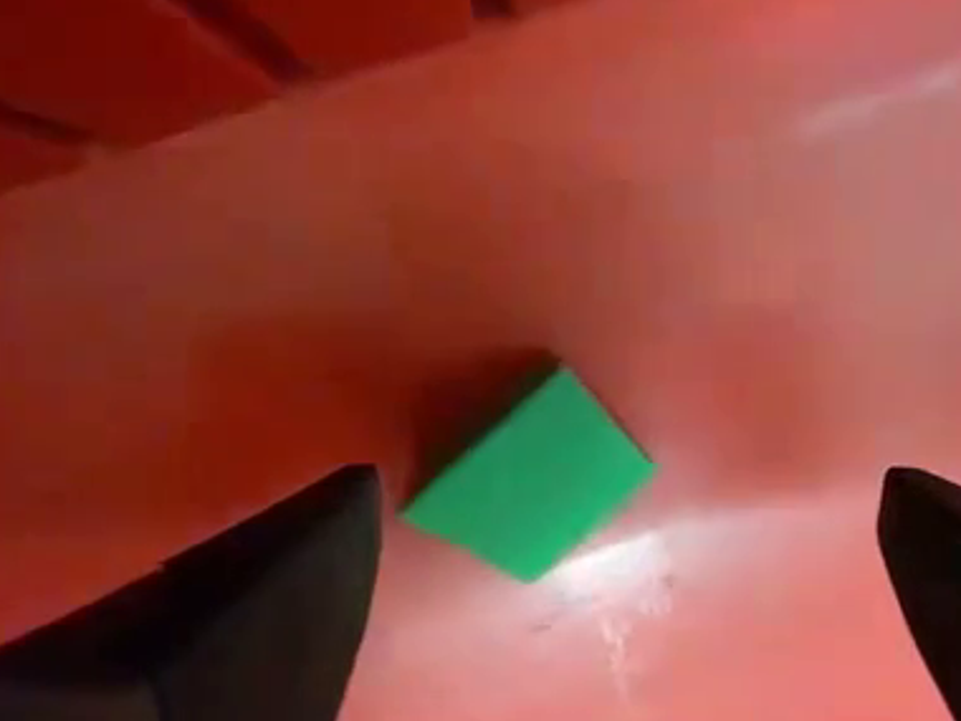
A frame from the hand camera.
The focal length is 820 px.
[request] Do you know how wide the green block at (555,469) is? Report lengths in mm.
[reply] about 31 mm
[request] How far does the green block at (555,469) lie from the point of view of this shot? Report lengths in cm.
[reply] about 13.1 cm
